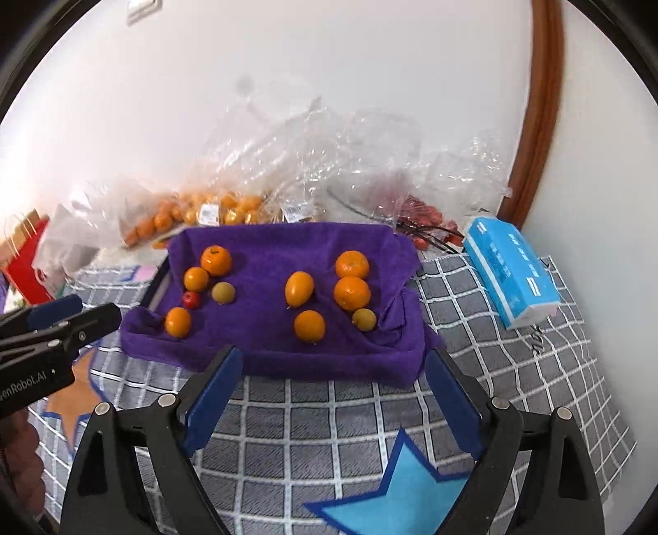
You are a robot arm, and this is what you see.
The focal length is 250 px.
distance from the surface at <504, 300> to the surface at <271, 299>, in mm? No need to be exact.
=> 289
Distance of the surface at <389, 354> from the lens, in mm? No need to be exact.
=> 217
The surface at <504, 300> is how far from the camera, in mm? No need to be exact.
=> 263
Compute the depth of the surface at <271, 299> in camera coordinates. Use mm. No need to be exact.
=> 298
